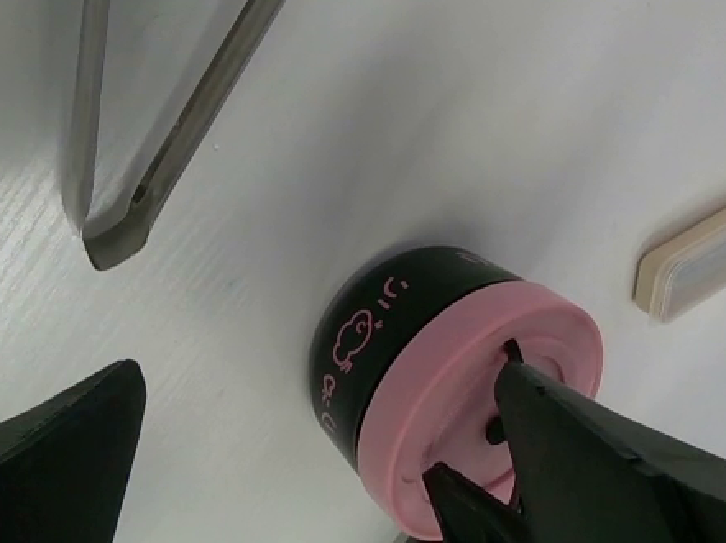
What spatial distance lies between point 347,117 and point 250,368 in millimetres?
116

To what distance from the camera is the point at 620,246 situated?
15.90 inches

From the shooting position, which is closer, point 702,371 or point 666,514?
point 666,514

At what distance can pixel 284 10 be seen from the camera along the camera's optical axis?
22.6 centimetres

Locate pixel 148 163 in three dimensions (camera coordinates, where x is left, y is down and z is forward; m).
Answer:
(0.074, -0.037, 0.220)

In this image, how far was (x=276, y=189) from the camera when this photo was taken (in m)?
0.25

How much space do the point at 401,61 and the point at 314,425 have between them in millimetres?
177

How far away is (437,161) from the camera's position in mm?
294

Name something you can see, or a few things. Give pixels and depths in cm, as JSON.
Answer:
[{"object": "lunch box", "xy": [454, 379], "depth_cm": 24.5}]

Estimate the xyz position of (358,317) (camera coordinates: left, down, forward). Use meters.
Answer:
(0.002, 0.020, 0.276)

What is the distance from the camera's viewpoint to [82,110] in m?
0.20

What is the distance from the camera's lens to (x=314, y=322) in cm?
29.3

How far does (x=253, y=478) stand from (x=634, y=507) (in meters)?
0.25

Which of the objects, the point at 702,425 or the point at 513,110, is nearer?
the point at 513,110

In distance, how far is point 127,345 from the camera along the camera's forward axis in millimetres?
245

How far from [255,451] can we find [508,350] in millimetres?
133

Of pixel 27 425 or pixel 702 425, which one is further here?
pixel 702 425

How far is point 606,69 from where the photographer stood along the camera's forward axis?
1.084 feet
